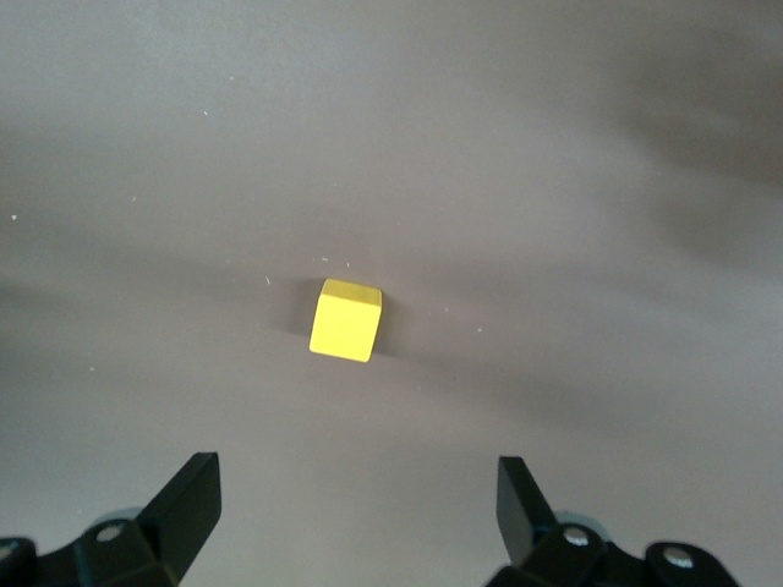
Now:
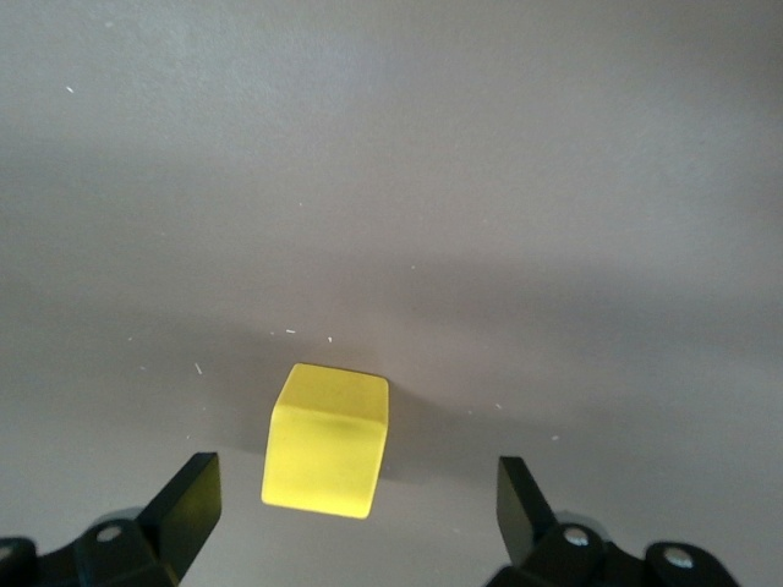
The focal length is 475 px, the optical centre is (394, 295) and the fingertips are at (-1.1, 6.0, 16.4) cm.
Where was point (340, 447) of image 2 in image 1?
[353, 319]
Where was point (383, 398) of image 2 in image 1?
[378, 297]
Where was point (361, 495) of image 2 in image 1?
[364, 348]
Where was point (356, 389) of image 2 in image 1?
[363, 291]
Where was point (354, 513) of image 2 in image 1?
[360, 358]
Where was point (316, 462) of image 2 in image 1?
[340, 327]
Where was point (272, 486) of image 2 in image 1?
[315, 341]
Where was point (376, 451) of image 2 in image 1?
[374, 321]
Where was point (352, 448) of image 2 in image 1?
[360, 319]
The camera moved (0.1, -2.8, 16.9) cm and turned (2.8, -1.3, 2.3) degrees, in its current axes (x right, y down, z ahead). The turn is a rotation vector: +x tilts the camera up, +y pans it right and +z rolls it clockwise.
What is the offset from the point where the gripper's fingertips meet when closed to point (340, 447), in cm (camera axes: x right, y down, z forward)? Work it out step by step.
Same point in image 1: (353, 319)
Lens distortion: small
With the camera's turn undone = (353, 319) rotated by (-2.8, 1.3, -2.3) degrees = (365, 344)
Disparity in y = 344 - 447 = -103 px
Pixels from centre = 344 - 295 = 49 px
Depth = (focal length · move down - pixels from centre · move ahead) / disparity = (475 · (-2.8) - 49 · 16.9) / (-103) = (-1330 - 828.1) / (-103) = -2158.1 / (-103) = 21.0 cm
Right of the camera = (x - centre x) · depth / focal length = (340 - 394) · 21.0 / 475 = -2.4 cm
Down from the camera = (y - centre y) · depth / focal length = (447 - 295) · 21.0 / 475 = 6.7 cm
From the fingertips = (right, down, depth) - fingertips = (-2.4, 6.7, 21.0) - (-1.1, 6.0, 16.4) = (-1.3, 0.7, 4.6) cm
Is that point where the fingertips would close? no
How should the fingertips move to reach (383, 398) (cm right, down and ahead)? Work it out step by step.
Same point in image 1: (378, 297)
Lens distortion: small
With the camera's turn undone = (378, 297) rotated by (-2.8, 1.3, -2.3) degrees = (389, 321)
Disparity in y = 321 - 398 = -77 px
Pixels from centre = 321 - 295 = 26 px
Depth = (focal length · move down - pixels from centre · move ahead) / disparity = (475 · (-2.8) - 26 · 16.9) / (-77) = (-1330 - 439.4) / (-77) = -1769.4 / (-77) = 23.0 cm
Right of the camera = (x - centre x) · depth / focal length = (383 - 394) · 23.0 / 475 = -0.5 cm
Down from the camera = (y - centre y) · depth / focal length = (398 - 295) · 23.0 / 475 = 5.0 cm
From the fingertips = (right, down, depth) - fingertips = (-0.5, 5.0, 23.0) - (-1.1, 6.0, 16.4) = (0.6, -1.0, 6.6) cm
Is that point where the fingertips would close? no
